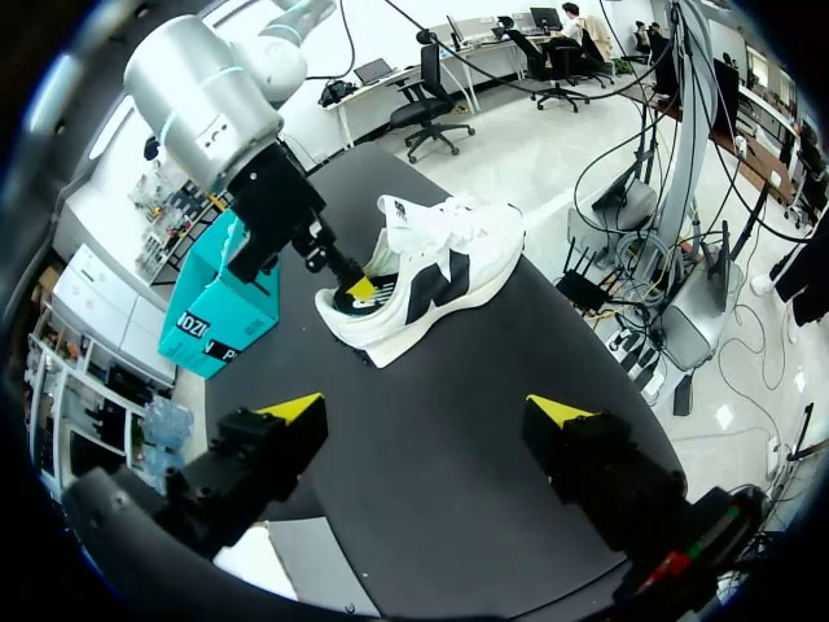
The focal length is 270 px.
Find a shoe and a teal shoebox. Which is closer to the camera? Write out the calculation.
Shoe: pixel (444, 258), depth ≈ 30.7 cm
Teal shoebox: pixel (216, 316), depth ≈ 40.0 cm
Compare the depths: 30.7 < 40.0
Closer: shoe
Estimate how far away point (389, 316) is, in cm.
30.1
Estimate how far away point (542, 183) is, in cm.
150.6
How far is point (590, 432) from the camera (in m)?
0.061
